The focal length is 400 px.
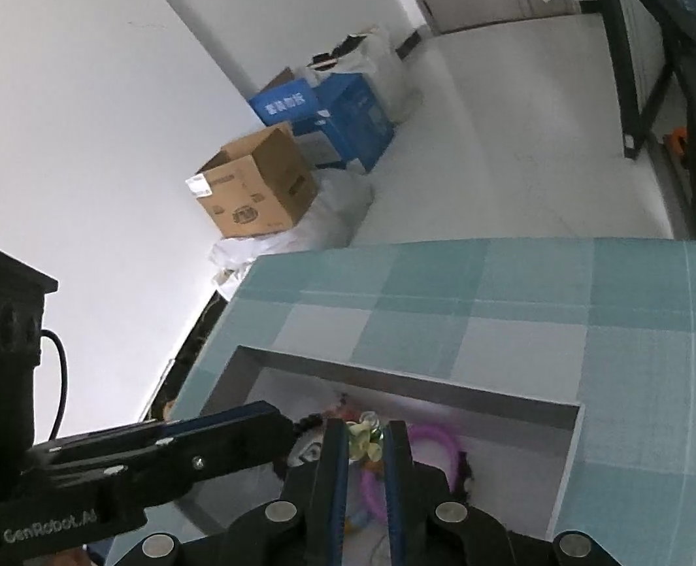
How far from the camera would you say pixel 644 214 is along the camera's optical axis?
0.664 meters

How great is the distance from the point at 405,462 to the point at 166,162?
1.109 meters

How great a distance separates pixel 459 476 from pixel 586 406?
2.77 inches

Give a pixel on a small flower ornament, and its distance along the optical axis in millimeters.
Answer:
[364, 442], 189 millimeters

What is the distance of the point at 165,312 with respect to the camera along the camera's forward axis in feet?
3.370

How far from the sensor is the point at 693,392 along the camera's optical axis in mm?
131

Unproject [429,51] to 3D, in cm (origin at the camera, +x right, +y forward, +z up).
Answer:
(41.5, 187.2, 125.4)

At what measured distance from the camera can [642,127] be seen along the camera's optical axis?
28.47 inches

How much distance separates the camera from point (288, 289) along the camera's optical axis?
1.107ft

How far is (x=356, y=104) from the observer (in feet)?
3.917

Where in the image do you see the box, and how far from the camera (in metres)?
(406, 385), 0.158 metres

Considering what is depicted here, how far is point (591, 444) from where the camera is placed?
147mm

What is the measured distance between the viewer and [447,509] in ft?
0.242

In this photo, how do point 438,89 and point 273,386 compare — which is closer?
point 273,386

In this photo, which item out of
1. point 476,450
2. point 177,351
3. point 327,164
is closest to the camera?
point 476,450

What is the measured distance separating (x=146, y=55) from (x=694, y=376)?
1.262 meters

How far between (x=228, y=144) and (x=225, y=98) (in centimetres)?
16.6

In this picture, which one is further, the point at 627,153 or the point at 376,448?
the point at 627,153

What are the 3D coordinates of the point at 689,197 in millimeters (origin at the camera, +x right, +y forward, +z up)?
(701, 603, 205)
